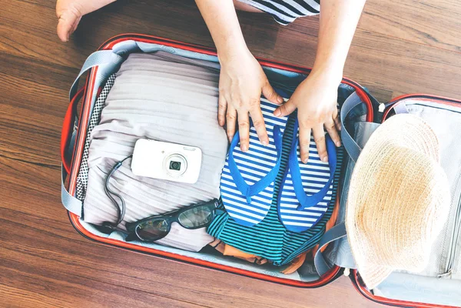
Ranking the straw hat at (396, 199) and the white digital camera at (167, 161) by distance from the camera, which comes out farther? the white digital camera
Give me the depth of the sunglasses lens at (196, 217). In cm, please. 84.7 cm
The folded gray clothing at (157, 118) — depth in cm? 83.1 cm
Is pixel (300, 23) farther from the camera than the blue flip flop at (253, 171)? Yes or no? yes
